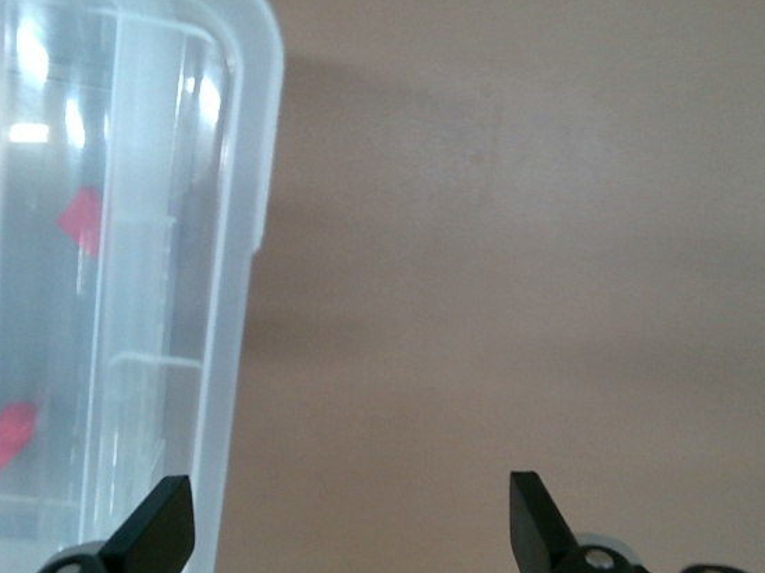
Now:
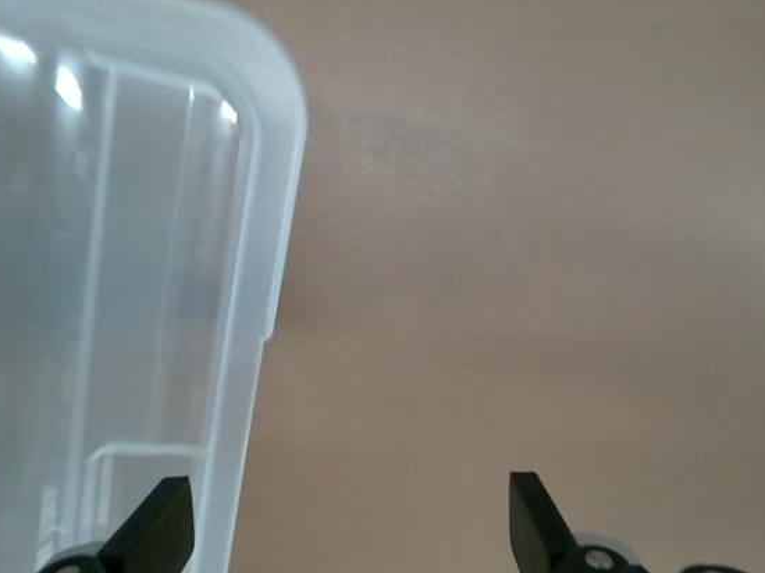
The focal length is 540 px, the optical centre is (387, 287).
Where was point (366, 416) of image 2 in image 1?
[595, 384]
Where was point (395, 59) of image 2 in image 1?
[626, 47]
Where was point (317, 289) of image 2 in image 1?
[554, 264]
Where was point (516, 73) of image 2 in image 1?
[737, 51]
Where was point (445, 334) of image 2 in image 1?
[669, 304]
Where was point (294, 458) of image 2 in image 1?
[528, 425]
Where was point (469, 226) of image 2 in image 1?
[692, 199]
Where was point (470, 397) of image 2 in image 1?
[692, 365]
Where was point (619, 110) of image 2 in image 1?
out of view
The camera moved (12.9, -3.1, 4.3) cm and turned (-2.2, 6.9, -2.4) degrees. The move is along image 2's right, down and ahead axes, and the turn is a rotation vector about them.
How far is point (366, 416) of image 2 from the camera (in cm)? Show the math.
In image 1: (595, 384)
Lens distortion: small
With the camera's turn undone = (595, 384) rotated by (2.2, -6.9, 2.4) degrees = (519, 366)
Disparity in x = 519 - 366 = 153 px
Pixels from centre = 519 - 387 = 132 px
Depth = (focal length * move right - pixels from centre * move ahead) / disparity = (540 * 12.9 - 132 * 4.3) / 153 = (6966 - 567.6) / 153 = 6398.4 / 153 = 41.8 cm
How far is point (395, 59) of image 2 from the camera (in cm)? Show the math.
In image 1: (626, 47)
Lens distortion: small
With the camera's turn undone = (626, 47) rotated by (2.2, -6.9, 2.4) degrees = (565, 42)
Disparity in x = 565 - 395 = 170 px
Pixels from centre = 565 - 387 = 178 px
Depth = (focal length * move right - pixels from centre * move ahead) / disparity = (540 * 12.9 - 178 * 4.3) / 170 = (6966 - 765.4) / 170 = 6200.6 / 170 = 36.5 cm
